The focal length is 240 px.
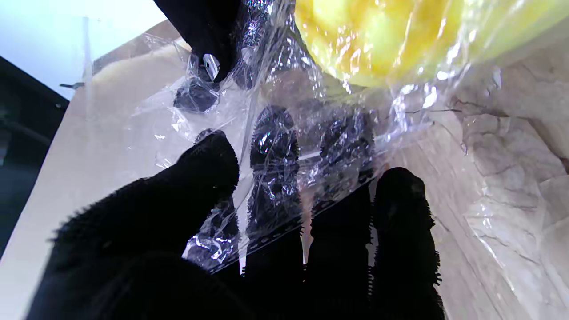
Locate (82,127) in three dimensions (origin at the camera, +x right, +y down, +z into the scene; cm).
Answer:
(-71.0, -14.9, 87.2)

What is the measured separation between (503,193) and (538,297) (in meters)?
0.07

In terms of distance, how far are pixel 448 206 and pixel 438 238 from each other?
0.09m

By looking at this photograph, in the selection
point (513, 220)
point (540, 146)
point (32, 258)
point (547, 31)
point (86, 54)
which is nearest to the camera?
point (547, 31)

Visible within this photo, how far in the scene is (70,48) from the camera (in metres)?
1.11

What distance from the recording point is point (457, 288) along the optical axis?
32.1cm

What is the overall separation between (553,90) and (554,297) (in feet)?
0.41

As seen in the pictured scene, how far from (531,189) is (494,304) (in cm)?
16.0

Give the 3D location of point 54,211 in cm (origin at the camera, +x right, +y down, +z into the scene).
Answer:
(-65.2, 12.6, 70.0)

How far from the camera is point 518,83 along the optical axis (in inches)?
5.34

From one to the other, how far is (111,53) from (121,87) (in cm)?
31.7

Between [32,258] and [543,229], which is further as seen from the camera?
[32,258]

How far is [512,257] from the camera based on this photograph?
172mm

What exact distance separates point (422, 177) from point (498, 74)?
0.710 ft

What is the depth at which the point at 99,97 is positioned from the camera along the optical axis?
3.077 ft

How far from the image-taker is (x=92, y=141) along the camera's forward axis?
81.3 centimetres

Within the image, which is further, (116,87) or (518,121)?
(116,87)

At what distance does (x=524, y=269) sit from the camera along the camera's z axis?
164mm

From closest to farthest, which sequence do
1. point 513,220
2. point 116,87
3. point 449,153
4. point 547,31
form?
point 547,31 → point 513,220 → point 449,153 → point 116,87

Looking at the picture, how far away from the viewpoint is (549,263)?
0.14 meters

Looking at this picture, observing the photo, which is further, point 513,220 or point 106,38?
point 106,38

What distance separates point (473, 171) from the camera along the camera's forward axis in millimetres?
205

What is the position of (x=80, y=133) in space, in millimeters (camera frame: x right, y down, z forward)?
(-704, -124, 857)
